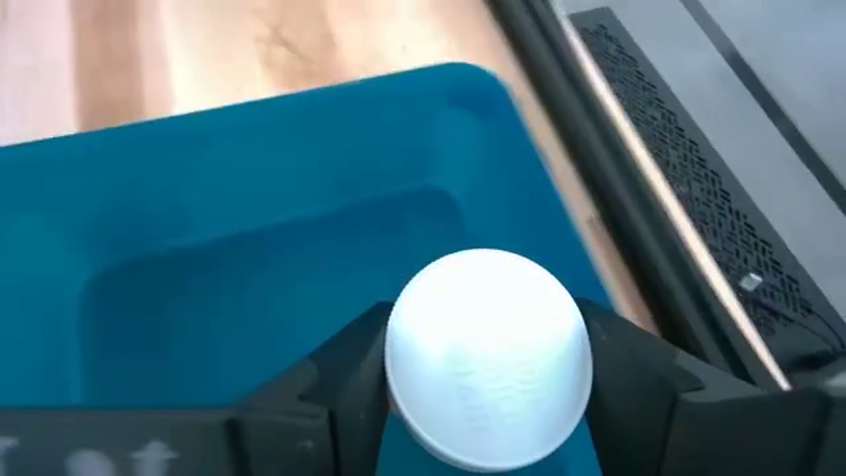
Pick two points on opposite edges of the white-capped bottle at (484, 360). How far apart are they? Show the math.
Actual size: about 4.1 cm
Opposite edges: (385, 360), (591, 360)
Size in the image = 591 - 385 = 206 px
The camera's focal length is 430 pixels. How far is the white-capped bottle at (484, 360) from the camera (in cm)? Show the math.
Depth = focal length * actual size / size in the image = 430 * 4.1 / 206 = 8.6 cm
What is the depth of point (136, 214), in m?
0.159
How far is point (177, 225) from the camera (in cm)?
17.2
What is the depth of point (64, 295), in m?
0.164
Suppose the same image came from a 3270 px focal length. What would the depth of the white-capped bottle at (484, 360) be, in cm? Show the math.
Depth = focal length * actual size / size in the image = 3270 * 4.1 / 206 = 65.1 cm
